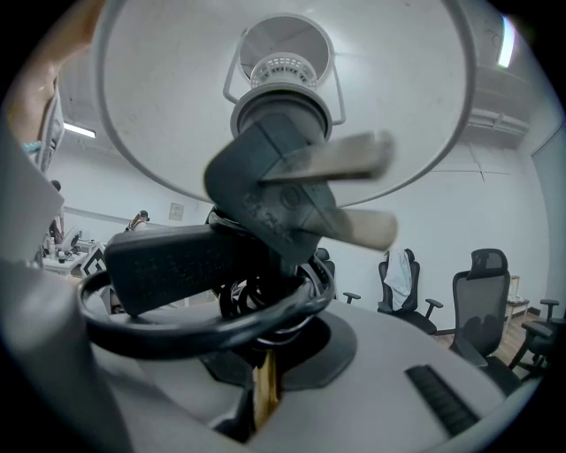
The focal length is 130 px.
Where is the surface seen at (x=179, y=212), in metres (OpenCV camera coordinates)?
(-3.486, -0.423, 3.786)

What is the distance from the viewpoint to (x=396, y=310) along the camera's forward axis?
3.423 feet

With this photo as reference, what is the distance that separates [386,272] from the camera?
1220mm

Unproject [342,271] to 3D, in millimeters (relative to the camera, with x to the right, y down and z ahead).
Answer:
(776, 603, 1633)

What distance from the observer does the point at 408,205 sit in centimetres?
129.2

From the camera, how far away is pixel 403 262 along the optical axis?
116.9 cm

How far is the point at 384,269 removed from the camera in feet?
4.122

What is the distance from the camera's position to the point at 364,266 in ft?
4.883

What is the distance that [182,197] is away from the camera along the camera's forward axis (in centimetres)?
384.3

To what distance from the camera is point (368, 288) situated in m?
1.402

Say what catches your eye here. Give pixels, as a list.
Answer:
- coiled black cord (178,327)
- shade (178,106)
